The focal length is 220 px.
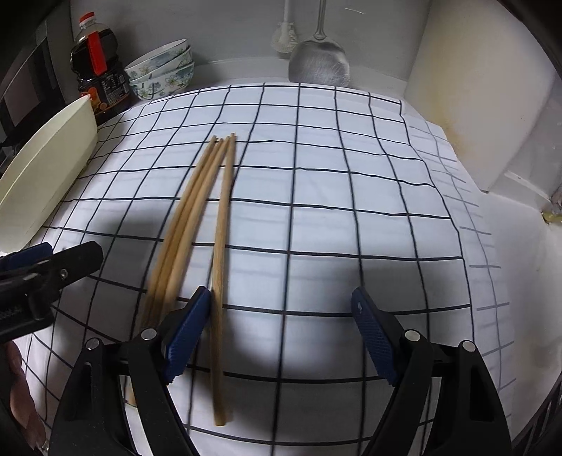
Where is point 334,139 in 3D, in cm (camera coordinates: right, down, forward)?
(5.4, -10.3, 20.2)

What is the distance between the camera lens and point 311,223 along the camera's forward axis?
0.15 m

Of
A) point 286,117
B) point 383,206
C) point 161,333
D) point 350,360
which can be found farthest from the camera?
point 286,117

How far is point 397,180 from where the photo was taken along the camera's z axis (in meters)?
0.17

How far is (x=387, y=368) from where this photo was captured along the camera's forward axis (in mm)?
62

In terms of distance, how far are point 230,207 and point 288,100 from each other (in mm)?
175

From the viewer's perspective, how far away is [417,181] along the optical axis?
0.564 feet

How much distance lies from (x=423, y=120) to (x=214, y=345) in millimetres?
356

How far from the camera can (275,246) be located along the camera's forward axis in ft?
0.46

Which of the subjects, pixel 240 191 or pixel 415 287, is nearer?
pixel 415 287

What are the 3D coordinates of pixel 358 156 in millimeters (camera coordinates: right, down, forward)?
(73, -80, 188)

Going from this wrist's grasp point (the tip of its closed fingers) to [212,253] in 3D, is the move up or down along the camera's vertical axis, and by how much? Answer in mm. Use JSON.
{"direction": "up", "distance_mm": 27}

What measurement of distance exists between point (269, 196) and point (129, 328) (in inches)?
5.38

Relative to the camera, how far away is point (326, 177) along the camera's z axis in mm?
171

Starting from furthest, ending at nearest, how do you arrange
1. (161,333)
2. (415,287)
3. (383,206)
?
(383,206)
(415,287)
(161,333)

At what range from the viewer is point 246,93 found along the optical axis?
232 mm

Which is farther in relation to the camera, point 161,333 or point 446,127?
point 446,127

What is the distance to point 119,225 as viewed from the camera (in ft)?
0.47

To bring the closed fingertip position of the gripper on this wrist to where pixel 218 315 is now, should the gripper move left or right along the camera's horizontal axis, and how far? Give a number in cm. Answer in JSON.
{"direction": "left", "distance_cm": 3.6}

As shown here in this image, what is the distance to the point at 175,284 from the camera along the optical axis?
11.9cm

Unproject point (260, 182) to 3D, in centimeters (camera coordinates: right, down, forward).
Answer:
(-1.7, -4.4, 16.6)

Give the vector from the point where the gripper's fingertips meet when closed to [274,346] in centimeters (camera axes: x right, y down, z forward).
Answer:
(-0.6, 2.1, -2.2)

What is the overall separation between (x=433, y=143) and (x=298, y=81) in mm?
208

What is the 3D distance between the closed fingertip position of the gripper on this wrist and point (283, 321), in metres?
0.02

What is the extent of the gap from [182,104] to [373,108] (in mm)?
257

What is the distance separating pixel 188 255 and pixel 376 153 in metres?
0.20
